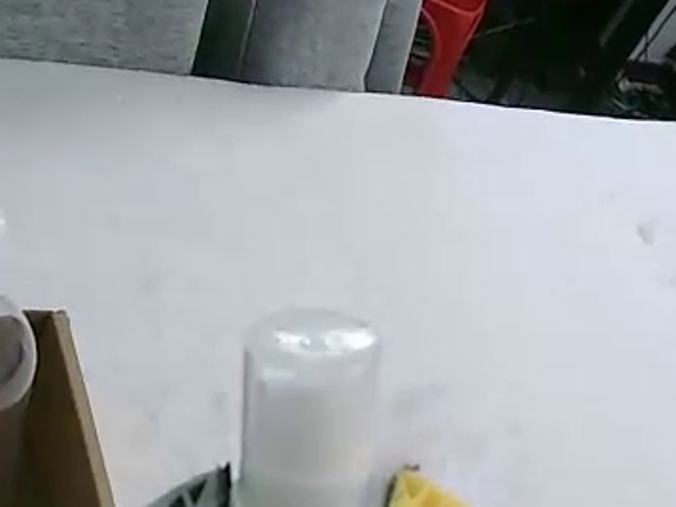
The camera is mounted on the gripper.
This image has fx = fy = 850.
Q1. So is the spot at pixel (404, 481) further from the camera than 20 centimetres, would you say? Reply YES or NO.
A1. NO.

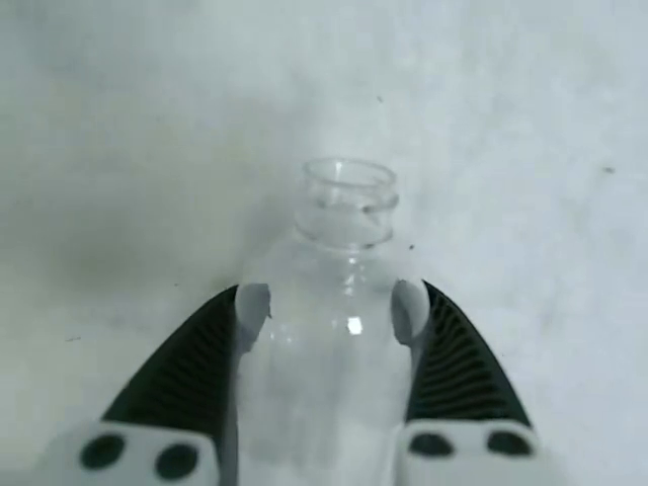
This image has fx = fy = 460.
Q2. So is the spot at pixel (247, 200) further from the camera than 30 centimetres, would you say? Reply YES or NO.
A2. NO.

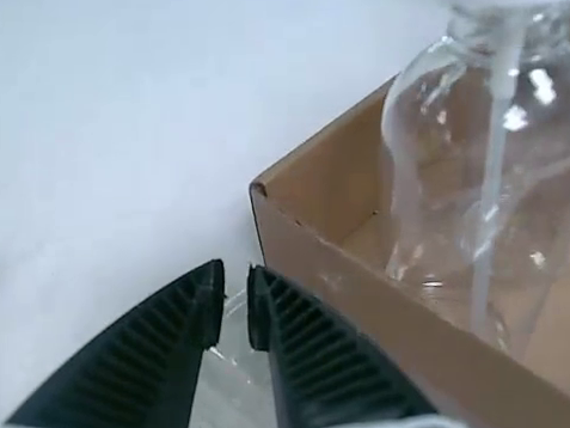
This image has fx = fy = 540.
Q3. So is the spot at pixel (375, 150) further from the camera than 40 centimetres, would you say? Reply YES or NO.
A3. NO.

